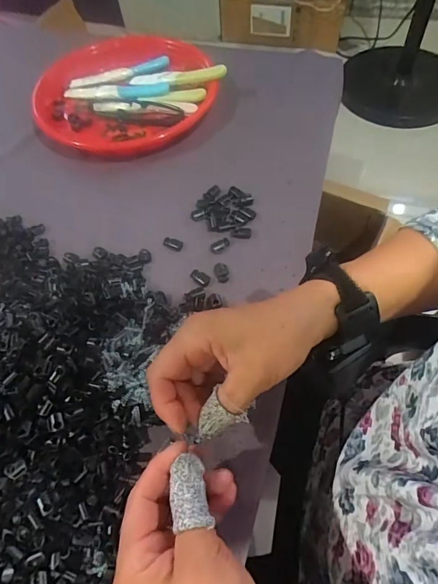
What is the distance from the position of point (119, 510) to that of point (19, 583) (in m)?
0.07

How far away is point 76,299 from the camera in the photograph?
35.8 cm

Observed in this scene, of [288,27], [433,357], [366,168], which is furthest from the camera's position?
[288,27]

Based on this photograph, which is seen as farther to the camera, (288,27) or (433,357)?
(288,27)

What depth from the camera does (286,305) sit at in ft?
0.89

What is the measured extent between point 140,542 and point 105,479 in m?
0.09

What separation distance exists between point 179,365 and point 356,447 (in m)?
0.18

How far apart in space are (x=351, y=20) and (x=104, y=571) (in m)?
2.18

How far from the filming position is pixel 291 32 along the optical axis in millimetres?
1661

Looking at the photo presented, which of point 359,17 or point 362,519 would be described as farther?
point 359,17

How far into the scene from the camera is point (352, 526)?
282 millimetres

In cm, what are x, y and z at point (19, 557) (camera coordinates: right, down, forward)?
(-13.9, 18.5, 26.8)

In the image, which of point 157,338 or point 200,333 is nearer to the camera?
point 200,333

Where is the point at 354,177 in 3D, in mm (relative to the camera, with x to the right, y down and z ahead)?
(492, -416, 1398)

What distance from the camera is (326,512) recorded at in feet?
1.14

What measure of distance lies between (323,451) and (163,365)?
0.24 meters

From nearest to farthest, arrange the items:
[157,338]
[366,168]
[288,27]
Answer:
[157,338], [366,168], [288,27]

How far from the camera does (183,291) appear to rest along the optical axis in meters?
0.40

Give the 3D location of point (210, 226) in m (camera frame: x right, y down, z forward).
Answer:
(-0.009, -0.074, 0.435)

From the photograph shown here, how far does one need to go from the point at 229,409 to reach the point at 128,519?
0.288ft

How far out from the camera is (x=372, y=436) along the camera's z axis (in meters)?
0.31

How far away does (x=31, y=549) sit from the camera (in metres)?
0.27

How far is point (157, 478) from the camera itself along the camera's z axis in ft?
0.81
